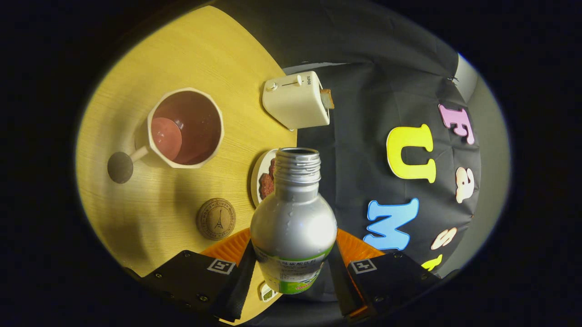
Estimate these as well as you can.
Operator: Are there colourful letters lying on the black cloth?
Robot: Yes, there are several.
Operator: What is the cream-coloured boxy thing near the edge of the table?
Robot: It is a toaster.
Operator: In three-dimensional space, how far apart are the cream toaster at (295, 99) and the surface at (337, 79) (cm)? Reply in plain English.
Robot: Estimated: 54cm.
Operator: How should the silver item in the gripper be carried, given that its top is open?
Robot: Keep it upright so nothing spills.
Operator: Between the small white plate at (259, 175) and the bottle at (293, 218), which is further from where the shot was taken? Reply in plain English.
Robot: The small white plate lies farther out.
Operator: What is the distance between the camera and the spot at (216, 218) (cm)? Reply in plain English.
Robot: 24cm, roughly.
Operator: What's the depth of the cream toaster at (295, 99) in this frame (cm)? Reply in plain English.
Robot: Roughly 36cm.
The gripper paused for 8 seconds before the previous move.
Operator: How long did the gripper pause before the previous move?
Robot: 8 seconds
